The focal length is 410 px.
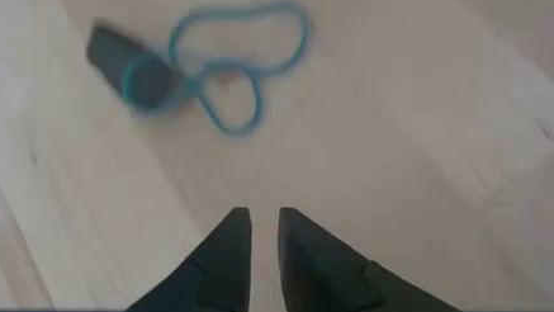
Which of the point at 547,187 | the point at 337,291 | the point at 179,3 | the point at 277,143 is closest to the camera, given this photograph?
the point at 337,291

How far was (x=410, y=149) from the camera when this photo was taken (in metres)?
0.161

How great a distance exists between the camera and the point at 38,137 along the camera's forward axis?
218 millimetres

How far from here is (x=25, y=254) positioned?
21.0 cm

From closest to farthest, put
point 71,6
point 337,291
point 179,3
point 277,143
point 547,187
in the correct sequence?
point 337,291
point 547,187
point 277,143
point 179,3
point 71,6

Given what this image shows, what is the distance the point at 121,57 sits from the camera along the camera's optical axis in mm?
183

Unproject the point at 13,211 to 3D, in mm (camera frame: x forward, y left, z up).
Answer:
(217, 150, -31)

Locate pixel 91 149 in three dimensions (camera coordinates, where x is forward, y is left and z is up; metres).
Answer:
(0.206, 0.097, 0.004)

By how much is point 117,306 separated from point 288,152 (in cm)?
11.0

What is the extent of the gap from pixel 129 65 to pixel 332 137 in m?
0.094

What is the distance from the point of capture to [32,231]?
0.211 m

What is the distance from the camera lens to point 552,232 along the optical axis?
14.5 cm

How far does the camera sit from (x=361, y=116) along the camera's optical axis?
16.8 centimetres

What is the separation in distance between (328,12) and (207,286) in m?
0.144

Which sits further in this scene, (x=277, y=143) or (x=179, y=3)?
(x=179, y=3)

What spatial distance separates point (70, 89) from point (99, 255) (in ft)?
0.303

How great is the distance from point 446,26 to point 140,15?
0.143m

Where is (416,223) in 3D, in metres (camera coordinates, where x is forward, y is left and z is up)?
(0.157, -0.050, -0.025)

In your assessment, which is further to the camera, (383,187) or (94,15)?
(94,15)

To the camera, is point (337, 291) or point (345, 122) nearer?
point (337, 291)

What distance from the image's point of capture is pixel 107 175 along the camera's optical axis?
20.1 cm

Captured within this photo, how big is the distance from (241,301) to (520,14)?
0.488 feet

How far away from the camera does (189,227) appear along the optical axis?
18.3cm
